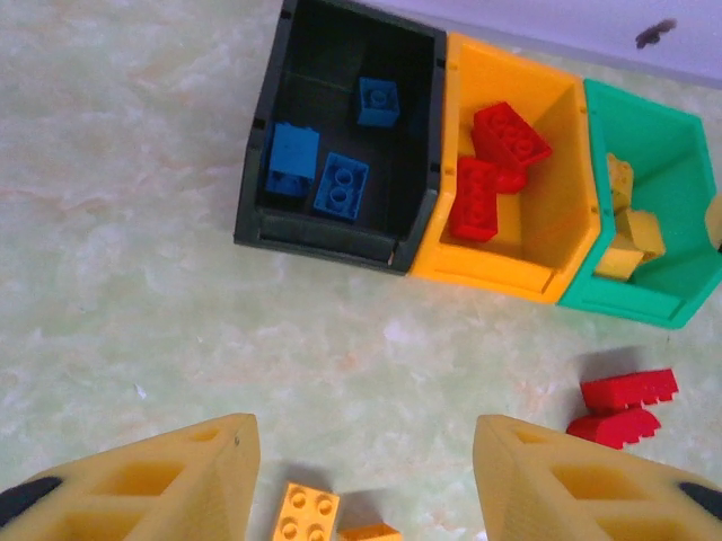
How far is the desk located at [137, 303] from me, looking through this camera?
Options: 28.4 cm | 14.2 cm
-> 28.4 cm
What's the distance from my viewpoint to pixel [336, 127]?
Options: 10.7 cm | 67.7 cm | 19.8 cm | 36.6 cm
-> 36.6 cm
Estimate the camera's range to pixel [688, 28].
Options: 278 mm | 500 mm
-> 500 mm
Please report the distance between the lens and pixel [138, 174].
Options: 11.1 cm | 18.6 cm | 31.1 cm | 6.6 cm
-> 31.1 cm
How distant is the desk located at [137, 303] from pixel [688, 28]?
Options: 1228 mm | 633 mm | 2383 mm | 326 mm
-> 633 mm
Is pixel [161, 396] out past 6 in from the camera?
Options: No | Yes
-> Yes
